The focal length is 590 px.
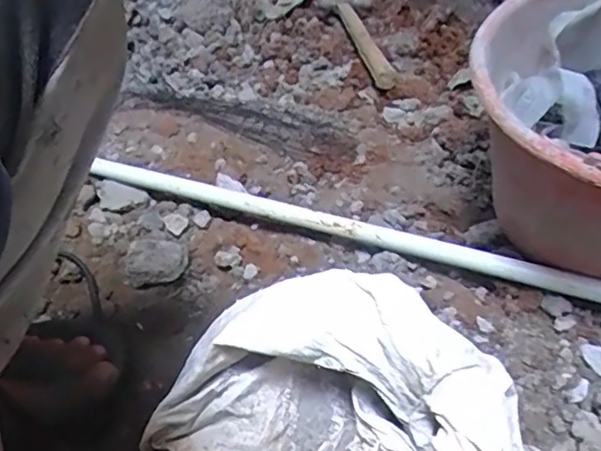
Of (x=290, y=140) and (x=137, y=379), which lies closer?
(x=137, y=379)

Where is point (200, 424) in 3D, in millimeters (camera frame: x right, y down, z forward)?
(-76, 152, 446)

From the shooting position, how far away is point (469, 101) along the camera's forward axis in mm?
777

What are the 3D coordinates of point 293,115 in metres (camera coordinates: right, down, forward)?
(-0.011, -0.159, 0.854)

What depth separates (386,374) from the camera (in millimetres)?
405

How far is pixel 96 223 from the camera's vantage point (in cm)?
70.8

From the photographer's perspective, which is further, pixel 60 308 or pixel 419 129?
pixel 419 129

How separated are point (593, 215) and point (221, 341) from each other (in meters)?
0.321

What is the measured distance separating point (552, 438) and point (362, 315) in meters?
0.247

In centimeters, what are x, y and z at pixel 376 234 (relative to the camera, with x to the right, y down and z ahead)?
(8.1, 0.9, 62.1)

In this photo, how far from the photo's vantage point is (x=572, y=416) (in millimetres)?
529

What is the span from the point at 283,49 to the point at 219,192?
1.271 feet

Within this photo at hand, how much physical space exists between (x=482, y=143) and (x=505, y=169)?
0.202 metres

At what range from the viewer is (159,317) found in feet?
2.048

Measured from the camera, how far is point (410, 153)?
30.44 inches

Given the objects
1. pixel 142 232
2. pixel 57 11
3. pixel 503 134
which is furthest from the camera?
pixel 142 232

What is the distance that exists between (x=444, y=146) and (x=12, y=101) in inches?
22.68

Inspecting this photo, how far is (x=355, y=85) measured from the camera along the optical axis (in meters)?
0.892

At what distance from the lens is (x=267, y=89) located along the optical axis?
0.917 m

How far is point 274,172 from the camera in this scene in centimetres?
78.1

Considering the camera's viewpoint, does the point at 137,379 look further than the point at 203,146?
No

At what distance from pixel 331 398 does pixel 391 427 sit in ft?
0.192

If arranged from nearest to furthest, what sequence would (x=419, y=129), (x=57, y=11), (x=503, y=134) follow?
1. (x=57, y=11)
2. (x=503, y=134)
3. (x=419, y=129)
